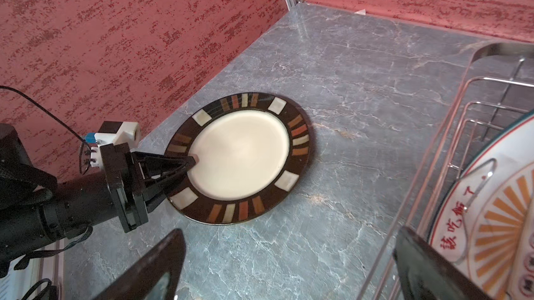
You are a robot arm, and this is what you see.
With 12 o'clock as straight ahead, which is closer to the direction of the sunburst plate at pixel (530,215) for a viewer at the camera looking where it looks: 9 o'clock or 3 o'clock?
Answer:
3 o'clock
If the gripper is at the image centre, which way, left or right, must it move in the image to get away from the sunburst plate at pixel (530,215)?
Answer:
left
